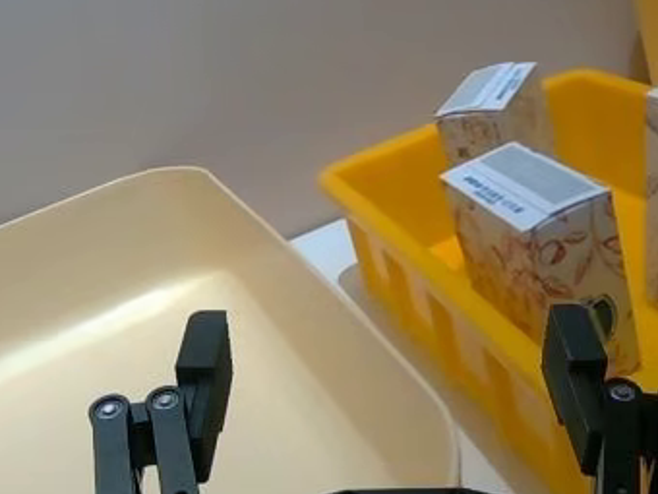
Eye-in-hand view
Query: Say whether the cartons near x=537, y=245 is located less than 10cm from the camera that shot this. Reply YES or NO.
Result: NO
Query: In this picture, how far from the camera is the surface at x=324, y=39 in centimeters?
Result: 47.1
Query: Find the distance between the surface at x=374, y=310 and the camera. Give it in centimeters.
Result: 40.7
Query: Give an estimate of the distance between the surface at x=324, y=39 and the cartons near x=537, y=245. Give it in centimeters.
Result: 26.8
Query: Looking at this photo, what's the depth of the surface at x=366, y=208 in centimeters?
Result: 35.9
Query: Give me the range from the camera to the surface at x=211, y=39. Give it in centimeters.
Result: 44.8
